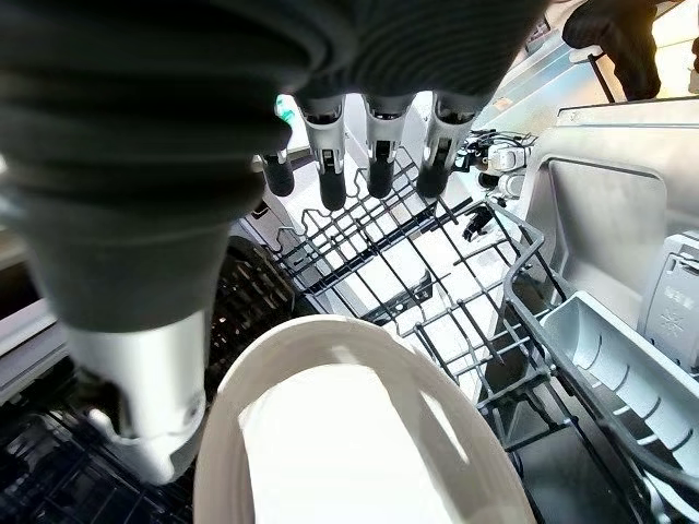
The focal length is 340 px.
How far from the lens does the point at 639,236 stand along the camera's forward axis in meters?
0.263

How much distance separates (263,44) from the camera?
1.85 inches

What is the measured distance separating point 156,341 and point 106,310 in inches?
0.44

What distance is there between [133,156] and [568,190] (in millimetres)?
395

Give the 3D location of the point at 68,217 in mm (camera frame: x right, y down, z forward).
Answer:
(-38, -9, 50)

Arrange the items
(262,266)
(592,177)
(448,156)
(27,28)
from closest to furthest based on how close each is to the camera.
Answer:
(27,28) → (448,156) → (592,177) → (262,266)

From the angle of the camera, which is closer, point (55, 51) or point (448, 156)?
point (55, 51)

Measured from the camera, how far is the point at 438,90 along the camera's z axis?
0.252ft

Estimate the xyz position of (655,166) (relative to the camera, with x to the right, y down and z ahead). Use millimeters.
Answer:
(223, -78, 237)

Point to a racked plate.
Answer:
[350, 438]

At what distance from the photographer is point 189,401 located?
8.4 centimetres

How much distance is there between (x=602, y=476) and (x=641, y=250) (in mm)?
168

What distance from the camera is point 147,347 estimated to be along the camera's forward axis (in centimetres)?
6.8

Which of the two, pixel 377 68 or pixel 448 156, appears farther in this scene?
pixel 448 156

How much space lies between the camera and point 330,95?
79 mm

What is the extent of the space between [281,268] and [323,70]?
0.368 m

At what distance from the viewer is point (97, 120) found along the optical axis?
0.044 m

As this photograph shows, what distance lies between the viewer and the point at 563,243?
36.8 centimetres
